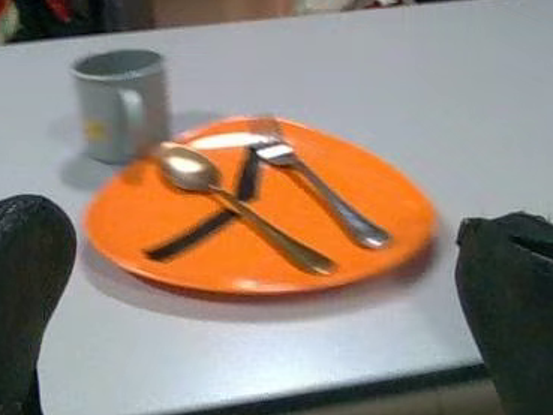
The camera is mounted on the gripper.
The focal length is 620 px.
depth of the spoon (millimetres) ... 421
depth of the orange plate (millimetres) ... 391
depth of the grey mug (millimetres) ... 452
